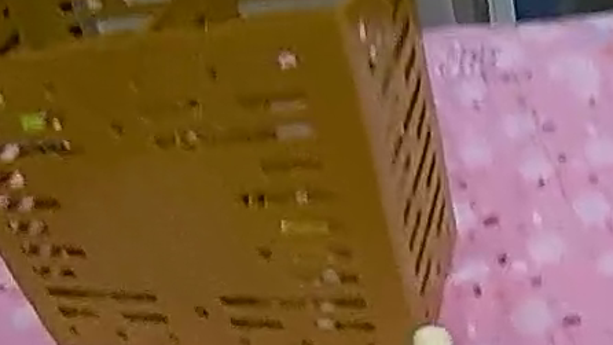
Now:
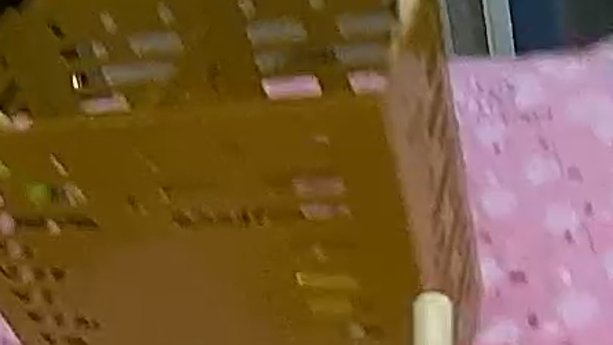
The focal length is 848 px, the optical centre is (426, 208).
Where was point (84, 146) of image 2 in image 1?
[73, 74]
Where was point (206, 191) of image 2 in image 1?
[183, 113]
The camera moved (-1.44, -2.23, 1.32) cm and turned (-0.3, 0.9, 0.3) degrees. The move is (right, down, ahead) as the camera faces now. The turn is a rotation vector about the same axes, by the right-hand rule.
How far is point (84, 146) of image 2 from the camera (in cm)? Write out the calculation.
In image 1: (73, 74)
Lens distortion: too large to triangulate
Estimated depth: about 20.3 cm
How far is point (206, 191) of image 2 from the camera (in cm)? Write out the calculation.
In image 1: (183, 113)
Lens distortion: too large to triangulate
Estimated depth: about 20.7 cm
